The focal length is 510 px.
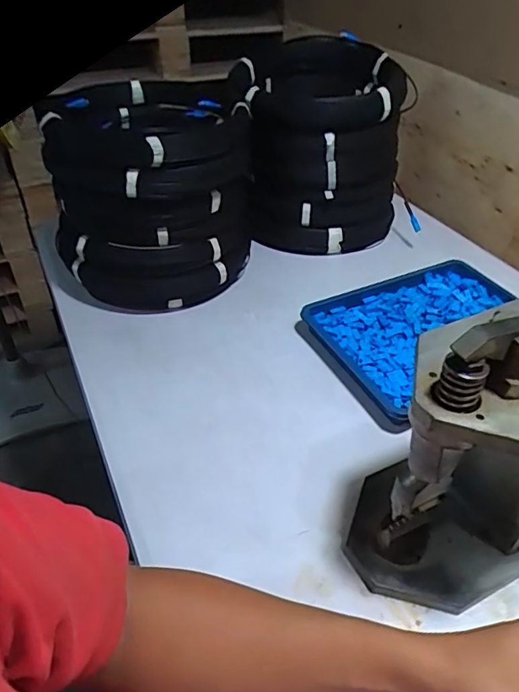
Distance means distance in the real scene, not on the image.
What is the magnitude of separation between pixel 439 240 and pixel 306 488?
0.609m

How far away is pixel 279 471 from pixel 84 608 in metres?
0.290

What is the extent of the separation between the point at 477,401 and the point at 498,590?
0.765ft

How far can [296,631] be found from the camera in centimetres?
37.1

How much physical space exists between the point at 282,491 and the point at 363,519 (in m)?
0.092

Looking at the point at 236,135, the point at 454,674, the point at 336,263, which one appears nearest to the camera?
the point at 454,674

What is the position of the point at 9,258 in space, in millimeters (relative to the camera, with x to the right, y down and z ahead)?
(-757, -265, 1539)

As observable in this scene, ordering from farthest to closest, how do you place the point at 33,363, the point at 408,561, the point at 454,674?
the point at 33,363 > the point at 408,561 > the point at 454,674

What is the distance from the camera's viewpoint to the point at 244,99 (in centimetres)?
70.4

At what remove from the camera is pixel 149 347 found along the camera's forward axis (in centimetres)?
72.4

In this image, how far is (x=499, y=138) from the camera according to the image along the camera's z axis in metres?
0.953

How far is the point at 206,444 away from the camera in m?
0.607

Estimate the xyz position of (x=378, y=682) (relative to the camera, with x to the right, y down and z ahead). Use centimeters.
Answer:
(8.2, 23.1, 35.0)

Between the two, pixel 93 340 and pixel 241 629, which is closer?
pixel 241 629

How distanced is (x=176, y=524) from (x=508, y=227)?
88.1 cm

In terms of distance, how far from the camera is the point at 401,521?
47.3cm

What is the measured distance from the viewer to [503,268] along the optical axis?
0.965 m

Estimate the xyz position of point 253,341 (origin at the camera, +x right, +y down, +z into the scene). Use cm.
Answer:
(-0.9, -0.6, 74.2)

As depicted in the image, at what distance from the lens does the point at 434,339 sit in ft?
1.364

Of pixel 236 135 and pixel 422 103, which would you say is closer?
pixel 236 135

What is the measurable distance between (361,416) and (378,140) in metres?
0.467

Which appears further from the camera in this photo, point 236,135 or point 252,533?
point 236,135

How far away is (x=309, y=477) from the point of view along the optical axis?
0.572 meters
